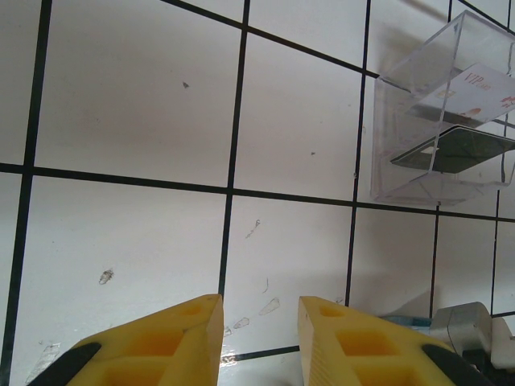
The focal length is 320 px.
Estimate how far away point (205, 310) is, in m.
0.079
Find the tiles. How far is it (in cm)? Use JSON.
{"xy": [121, 105], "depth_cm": 16.1}
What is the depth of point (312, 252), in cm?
21.7
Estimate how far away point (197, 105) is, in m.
0.179
